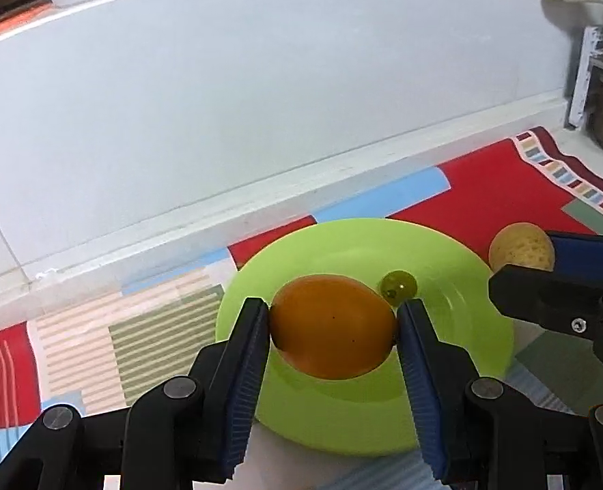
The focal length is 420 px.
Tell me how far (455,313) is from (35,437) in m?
0.289

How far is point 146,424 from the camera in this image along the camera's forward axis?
68 millimetres

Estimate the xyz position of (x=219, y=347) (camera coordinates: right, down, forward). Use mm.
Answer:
(-20, 25, 98)

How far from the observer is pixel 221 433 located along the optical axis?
0.237 feet

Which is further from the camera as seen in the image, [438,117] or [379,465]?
[438,117]

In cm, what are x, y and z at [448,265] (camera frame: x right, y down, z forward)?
(11.9, 1.8, 32.7)

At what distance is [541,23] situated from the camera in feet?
1.340

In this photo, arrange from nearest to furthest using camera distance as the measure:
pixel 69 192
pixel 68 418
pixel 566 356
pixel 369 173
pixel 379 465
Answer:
pixel 68 418 → pixel 379 465 → pixel 566 356 → pixel 69 192 → pixel 369 173

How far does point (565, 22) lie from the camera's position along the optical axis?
42.5cm

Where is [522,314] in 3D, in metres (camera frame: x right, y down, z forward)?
(0.071, 0.024, 0.121)

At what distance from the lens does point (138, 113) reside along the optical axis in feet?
0.939

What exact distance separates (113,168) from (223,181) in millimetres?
97

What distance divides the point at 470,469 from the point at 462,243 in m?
0.325

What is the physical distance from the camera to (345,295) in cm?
11.1

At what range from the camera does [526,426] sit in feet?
0.207

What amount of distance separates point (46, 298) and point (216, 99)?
8.89 inches

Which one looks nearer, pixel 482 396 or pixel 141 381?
pixel 482 396

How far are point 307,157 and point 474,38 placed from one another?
22.6 cm

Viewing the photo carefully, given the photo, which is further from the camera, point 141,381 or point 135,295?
point 135,295

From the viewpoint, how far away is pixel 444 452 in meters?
0.067

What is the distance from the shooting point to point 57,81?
0.796ft

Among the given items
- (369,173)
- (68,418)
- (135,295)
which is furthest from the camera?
(369,173)

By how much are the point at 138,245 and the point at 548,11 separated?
1.767 feet
